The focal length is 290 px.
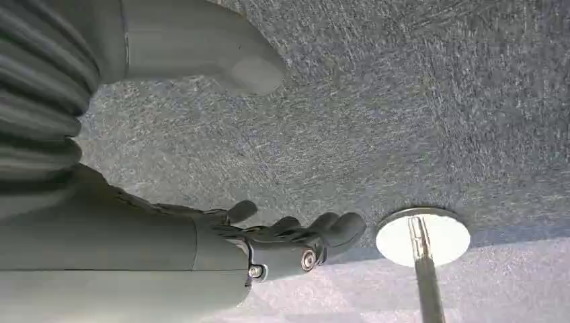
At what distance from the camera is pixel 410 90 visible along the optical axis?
0.673 meters

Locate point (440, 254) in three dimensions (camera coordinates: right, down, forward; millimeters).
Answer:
(517, 301, 962)

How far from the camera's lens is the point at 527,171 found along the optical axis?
2.510ft

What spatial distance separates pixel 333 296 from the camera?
4.441ft

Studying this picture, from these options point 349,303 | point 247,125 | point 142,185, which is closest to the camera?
point 247,125

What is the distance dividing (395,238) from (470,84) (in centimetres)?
53.6

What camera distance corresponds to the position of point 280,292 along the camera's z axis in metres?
1.399

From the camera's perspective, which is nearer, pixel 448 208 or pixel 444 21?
pixel 444 21

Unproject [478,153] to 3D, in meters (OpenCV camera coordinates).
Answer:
(0.504, -0.026, 0.754)

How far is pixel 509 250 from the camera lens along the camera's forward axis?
3.182 ft

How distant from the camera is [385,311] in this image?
1.374 m

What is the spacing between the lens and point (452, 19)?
565 mm

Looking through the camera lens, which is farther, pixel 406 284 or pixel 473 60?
pixel 406 284

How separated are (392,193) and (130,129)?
32.67 inches

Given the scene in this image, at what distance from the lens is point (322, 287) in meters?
1.320

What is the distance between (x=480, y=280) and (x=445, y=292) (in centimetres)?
14.8

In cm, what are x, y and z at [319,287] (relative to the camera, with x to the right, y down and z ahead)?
(15.6, 56.6, 132.3)

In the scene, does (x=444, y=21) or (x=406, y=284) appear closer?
(x=444, y=21)

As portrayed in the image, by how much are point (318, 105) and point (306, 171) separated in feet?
0.755

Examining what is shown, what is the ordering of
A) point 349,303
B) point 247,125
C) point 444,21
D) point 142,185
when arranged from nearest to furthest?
1. point 444,21
2. point 247,125
3. point 142,185
4. point 349,303

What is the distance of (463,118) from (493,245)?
21.38 inches

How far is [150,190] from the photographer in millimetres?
1076

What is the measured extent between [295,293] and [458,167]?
95.8 centimetres
